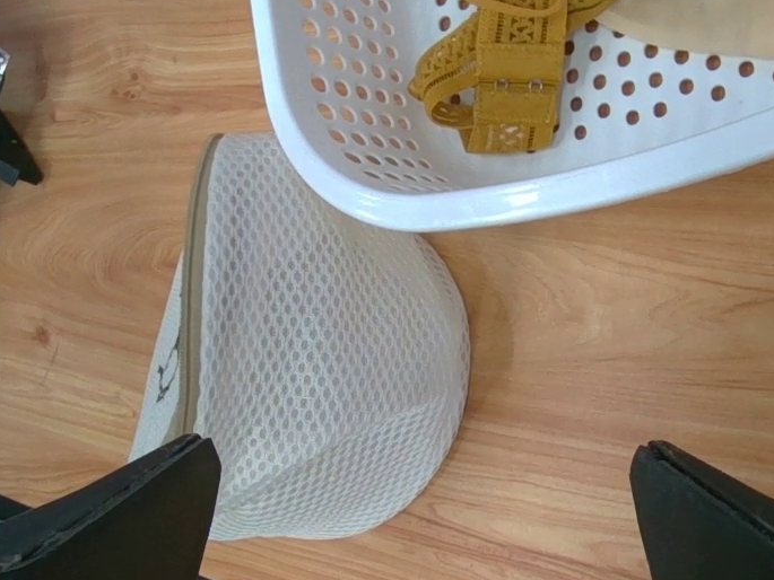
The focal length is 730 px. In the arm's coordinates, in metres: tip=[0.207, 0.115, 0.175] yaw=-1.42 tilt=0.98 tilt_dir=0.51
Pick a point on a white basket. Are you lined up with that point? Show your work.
White basket: pixel (676, 116)
Where the gripper would land if lowered straight down: (617, 404)
Offset right in the picture ≈ 0.026 m
Offset up in the picture ≈ 0.110 m
Picture right, in the arm's axes = (cos(yaw), sin(yaw)) = (cos(-1.42), sin(-1.42)) = (0.150, -0.989)
Picture up, in the arm's axes = (-sin(yaw), cos(yaw)) = (0.989, 0.150)
Move = offset right × picture right + offset up × picture up = 0.026 × (0.150, -0.989) + 0.110 × (0.989, 0.150) = (0.113, -0.009) m
New position = tip + move = (0.207, 0.115) + (0.113, -0.009) = (0.320, 0.106) m
Length of the move = √(0.113² + (-0.009)²) = 0.113 m
Lined up (within 0.02 m)? 0.113 ≥ 0.02, so no
